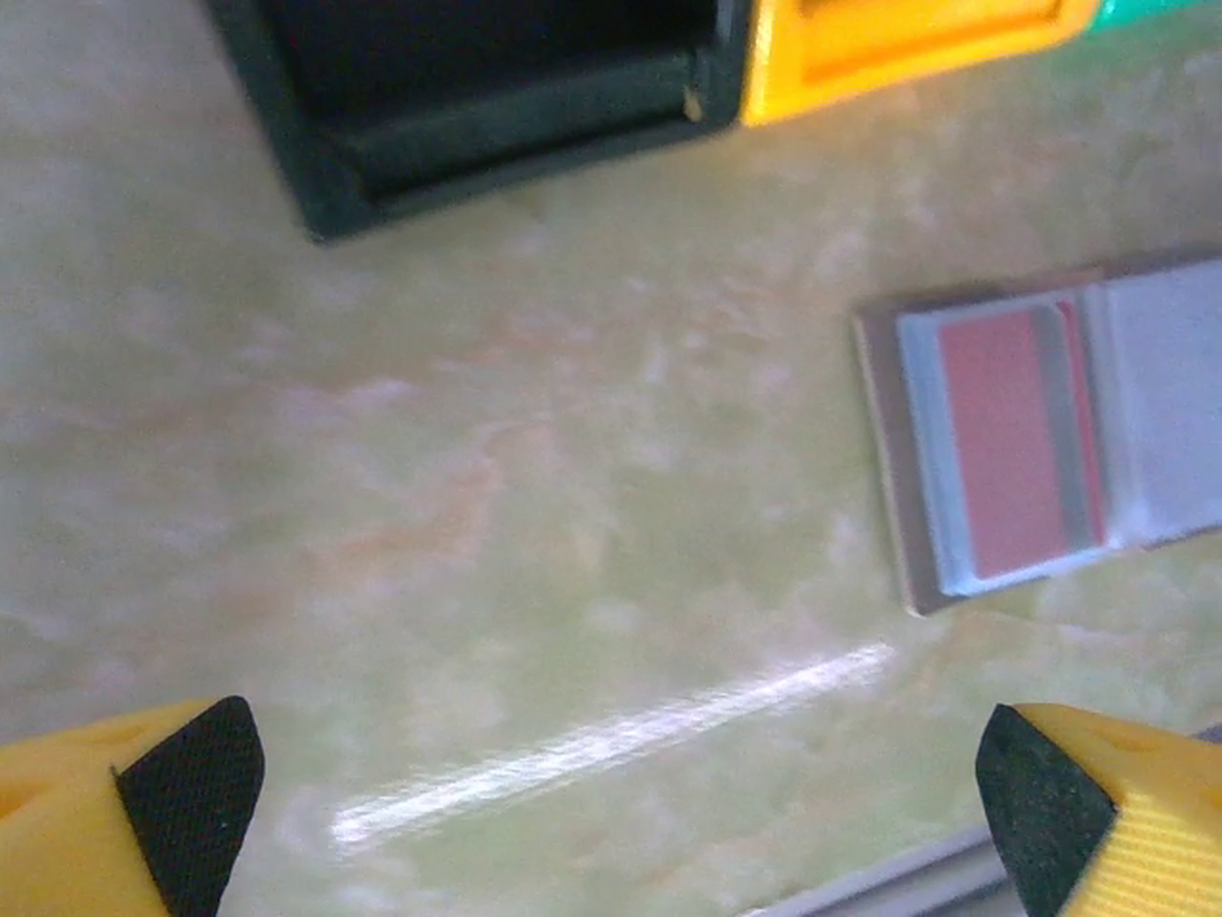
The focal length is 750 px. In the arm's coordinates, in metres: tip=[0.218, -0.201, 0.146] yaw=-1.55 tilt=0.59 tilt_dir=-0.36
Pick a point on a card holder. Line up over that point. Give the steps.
Card holder: pixel (1146, 409)
Spot straight below the gripper: (515, 570)
Offset right in the image ≈ 0.220 m
Offset up in the image ≈ 0.055 m
Image right, in the arm's axes = (cos(yaw), sin(yaw)) = (cos(-1.55), sin(-1.55)) = (0.021, -1.000)
Image up, in the arm's axes = (-sin(yaw), cos(yaw)) = (1.000, 0.021)
Move = offset right · image right + offset up · image up = 0.220 · (0.021, -1.000) + 0.055 · (1.000, 0.021) = (0.060, -0.219) m
Goal = tip + move = (0.218, -0.201) + (0.060, -0.219) = (0.278, -0.420) m
Length of the move = √(0.060² + (-0.219)²) = 0.227 m
Already lined up (within 0.02 m)? 0.227 ≥ 0.02, so no
